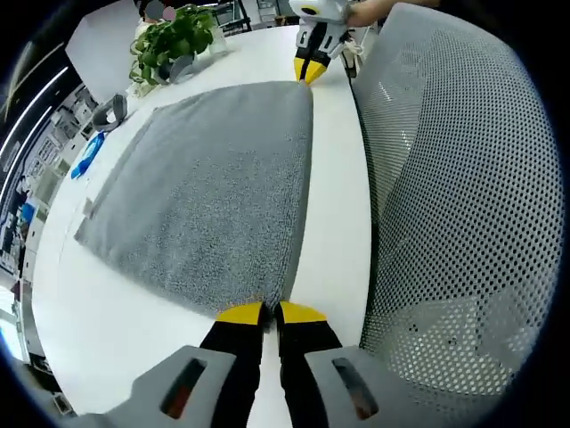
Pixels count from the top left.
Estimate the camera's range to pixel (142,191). 195 mm
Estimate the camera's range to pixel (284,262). 132 mm
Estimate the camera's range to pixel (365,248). 128 mm
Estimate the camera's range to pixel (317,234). 139 mm
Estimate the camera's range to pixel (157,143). 247 mm
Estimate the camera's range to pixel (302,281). 125 mm
